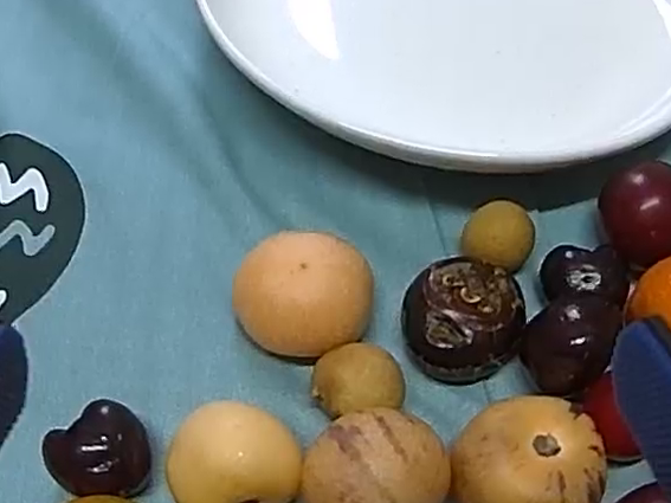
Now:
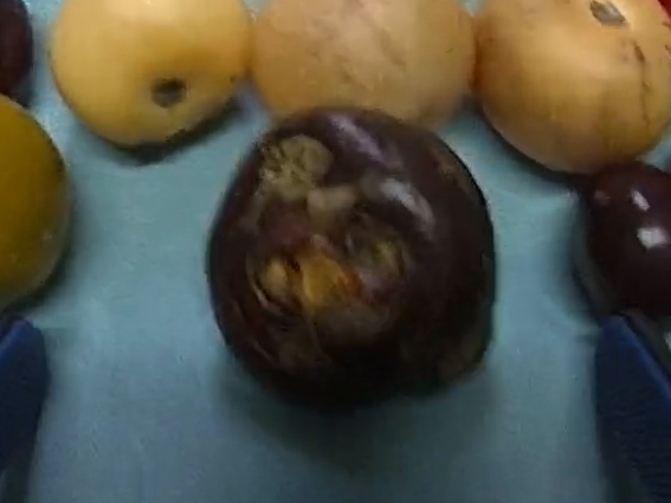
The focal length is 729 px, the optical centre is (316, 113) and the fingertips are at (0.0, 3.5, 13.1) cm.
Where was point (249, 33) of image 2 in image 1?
[299, 470]
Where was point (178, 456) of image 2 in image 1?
out of view
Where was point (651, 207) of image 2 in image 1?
out of view
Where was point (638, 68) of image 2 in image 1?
[559, 492]
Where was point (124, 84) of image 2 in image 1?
out of view
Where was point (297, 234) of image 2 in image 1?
out of view
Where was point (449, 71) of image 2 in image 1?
[428, 501]
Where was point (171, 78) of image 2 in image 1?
[248, 499]
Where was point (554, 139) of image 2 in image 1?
out of view
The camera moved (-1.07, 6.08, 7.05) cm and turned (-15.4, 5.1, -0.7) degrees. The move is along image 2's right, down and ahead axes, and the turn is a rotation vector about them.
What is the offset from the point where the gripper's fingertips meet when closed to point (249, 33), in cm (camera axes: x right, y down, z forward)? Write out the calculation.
Same point in image 1: (299, 470)
Lens distortion: too large to triangulate
Estimated depth ≈ 13.2 cm
Right of the camera = (x - centre x) × depth / focal length = (249 - 316) × 13.2 / 729 = -1.2 cm
Down from the camera = (y - centre y) × depth / focal length = (33 - 113) × 13.2 / 729 = -1.4 cm
Offset = (right, down, depth) - fingertips = (-1.2, -1.4, 13.2) - (0.0, 3.5, 13.1) = (-1.2, -4.9, 0.1) cm
Would the fingertips close on that exact spot? no
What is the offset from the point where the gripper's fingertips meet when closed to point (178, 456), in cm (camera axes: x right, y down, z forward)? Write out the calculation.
Same point in image 1: out of view, so can't triangulate
Estimated depth ≈ 11.1 cm
Right of the camera ≈ -2.3 cm
Down from the camera ≈ 5.7 cm
Offset = (right, down, depth) - fingertips = (-2.3, 5.7, 11.1) - (0.0, 3.5, 13.1) = (-2.3, 2.2, -2.0) cm
Would the fingertips close on that exact spot? maybe
